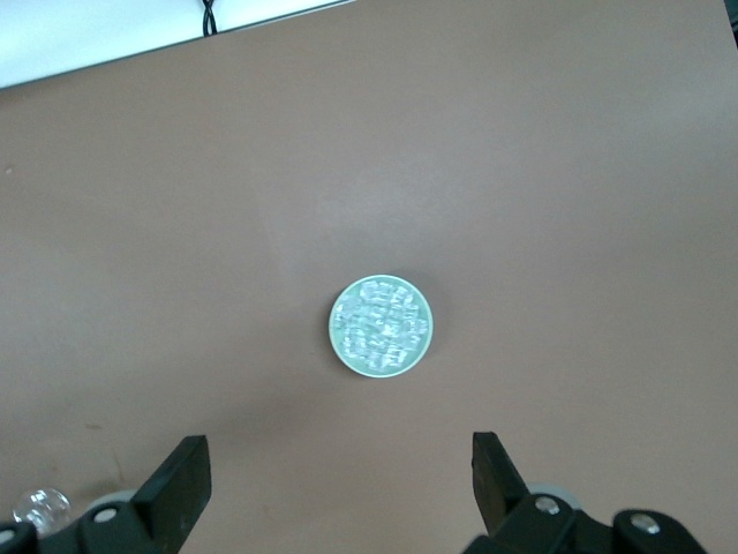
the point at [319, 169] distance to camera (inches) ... 24.3
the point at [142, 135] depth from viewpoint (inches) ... 23.3
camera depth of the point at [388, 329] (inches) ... 23.5
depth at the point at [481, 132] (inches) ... 25.1
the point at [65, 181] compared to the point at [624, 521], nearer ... point at [624, 521]
